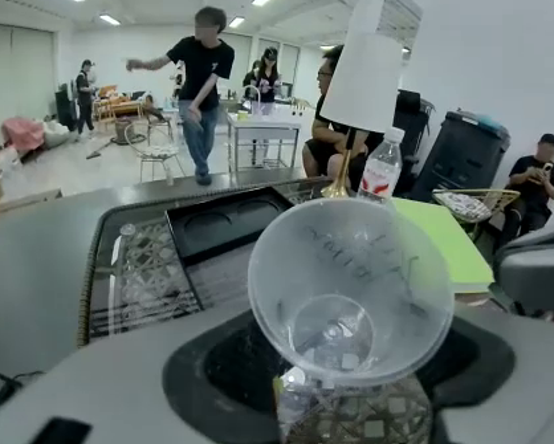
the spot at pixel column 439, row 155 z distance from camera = 125.5 cm
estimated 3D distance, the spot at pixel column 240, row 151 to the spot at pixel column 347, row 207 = 213.0 cm
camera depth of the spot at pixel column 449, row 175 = 120.3 cm
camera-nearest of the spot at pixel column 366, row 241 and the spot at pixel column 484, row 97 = the spot at pixel column 366, row 241
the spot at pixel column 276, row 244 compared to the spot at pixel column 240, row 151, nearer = the spot at pixel column 276, row 244
